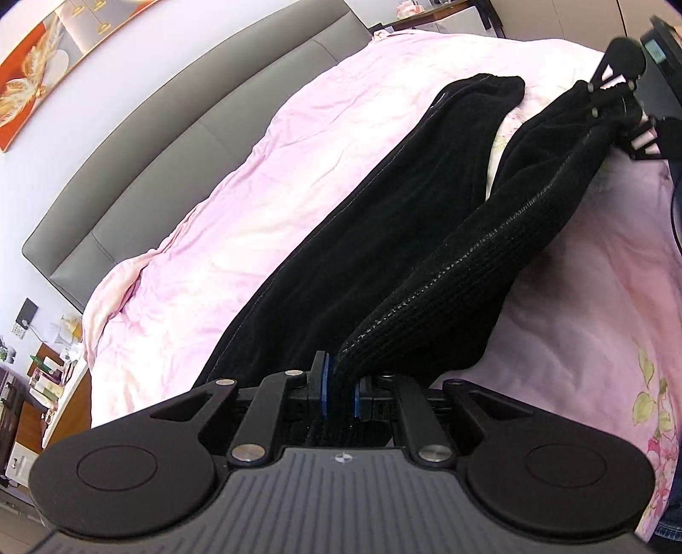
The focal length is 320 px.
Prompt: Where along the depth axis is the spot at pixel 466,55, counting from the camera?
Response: About 656mm

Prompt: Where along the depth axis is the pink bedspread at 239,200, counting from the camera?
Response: About 779mm

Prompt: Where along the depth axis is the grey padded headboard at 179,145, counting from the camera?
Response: About 1037mm

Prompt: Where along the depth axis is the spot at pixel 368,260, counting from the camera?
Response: About 372mm

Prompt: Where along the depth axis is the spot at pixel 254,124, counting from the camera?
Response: About 1104mm

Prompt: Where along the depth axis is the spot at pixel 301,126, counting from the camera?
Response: About 874mm

